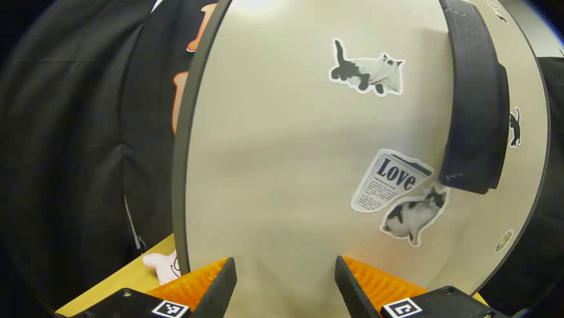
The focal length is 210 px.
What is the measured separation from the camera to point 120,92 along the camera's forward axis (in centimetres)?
59.9

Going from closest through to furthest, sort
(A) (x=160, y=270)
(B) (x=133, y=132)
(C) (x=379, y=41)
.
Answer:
(C) (x=379, y=41), (A) (x=160, y=270), (B) (x=133, y=132)

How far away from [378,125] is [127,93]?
889 millimetres

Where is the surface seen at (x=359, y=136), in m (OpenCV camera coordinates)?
(0.049, -0.016, 0.124)

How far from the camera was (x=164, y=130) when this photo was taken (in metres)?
0.69

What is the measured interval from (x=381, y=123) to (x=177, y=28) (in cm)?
93.0

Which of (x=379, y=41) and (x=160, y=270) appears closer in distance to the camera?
(x=379, y=41)

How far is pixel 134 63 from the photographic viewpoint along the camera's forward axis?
1.995 feet

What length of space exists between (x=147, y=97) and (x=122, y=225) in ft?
2.07

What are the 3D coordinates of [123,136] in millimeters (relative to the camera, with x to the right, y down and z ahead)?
(-634, -102, 647)

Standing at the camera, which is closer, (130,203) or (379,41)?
(379,41)

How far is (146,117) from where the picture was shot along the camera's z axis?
0.68m

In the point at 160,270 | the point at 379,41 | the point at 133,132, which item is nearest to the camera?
the point at 379,41

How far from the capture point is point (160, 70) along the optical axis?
0.66 m

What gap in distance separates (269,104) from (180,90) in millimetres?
661

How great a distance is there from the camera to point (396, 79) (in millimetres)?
112

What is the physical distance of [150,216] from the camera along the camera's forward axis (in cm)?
74.5

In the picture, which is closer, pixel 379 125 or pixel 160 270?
pixel 379 125

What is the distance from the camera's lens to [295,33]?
4.98 inches

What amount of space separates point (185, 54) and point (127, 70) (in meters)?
0.28

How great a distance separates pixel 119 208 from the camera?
66.1 centimetres

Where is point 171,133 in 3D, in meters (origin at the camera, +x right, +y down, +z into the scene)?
(-0.412, -0.107, 0.686)

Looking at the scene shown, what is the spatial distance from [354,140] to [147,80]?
2.819 ft
